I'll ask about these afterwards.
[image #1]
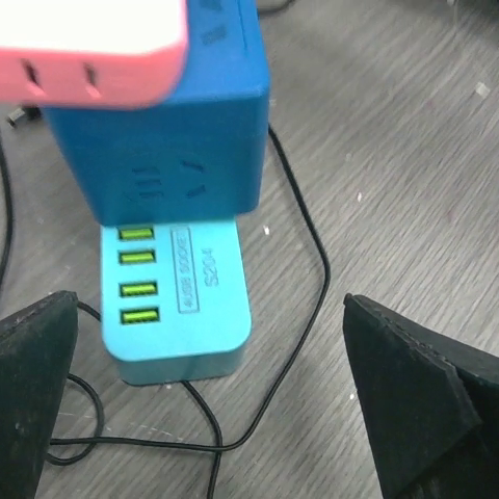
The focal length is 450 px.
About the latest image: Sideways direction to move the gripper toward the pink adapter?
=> Left
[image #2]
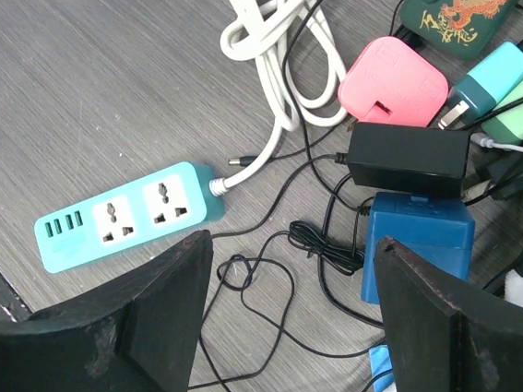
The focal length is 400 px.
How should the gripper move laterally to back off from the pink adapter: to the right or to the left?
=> Left
